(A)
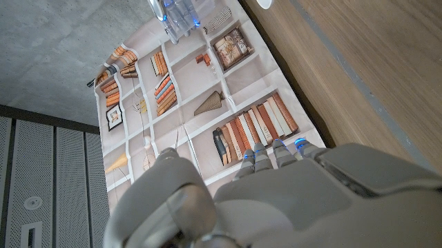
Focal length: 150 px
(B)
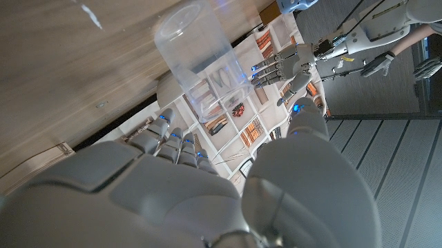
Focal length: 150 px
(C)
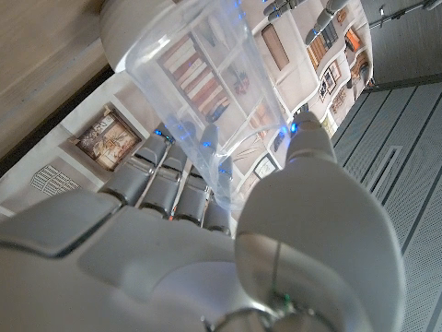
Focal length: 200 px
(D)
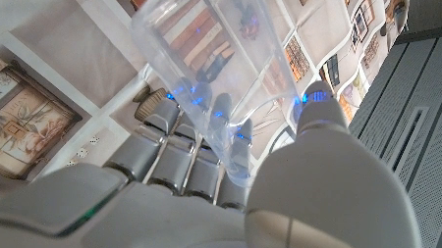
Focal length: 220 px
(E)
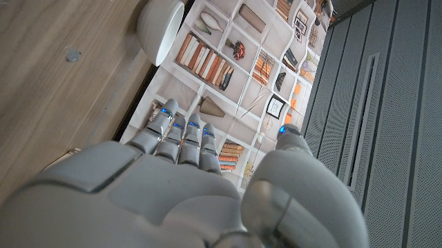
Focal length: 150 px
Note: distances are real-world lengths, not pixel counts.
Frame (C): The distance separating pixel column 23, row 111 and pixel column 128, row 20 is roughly 275 millimetres.
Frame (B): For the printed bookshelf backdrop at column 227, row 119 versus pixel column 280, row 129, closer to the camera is the printed bookshelf backdrop at column 227, row 119.
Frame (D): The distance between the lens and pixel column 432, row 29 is 1713 millimetres.
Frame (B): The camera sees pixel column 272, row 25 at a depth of 972 millimetres.
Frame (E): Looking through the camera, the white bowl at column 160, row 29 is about 292 millimetres away.
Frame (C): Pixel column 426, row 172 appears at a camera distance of 1357 millimetres.
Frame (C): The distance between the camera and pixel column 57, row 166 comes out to 557 millimetres.
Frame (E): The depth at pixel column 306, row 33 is 999 millimetres.
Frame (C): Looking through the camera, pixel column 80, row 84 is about 535 millimetres away.
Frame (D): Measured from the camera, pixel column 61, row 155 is 397 millimetres away.
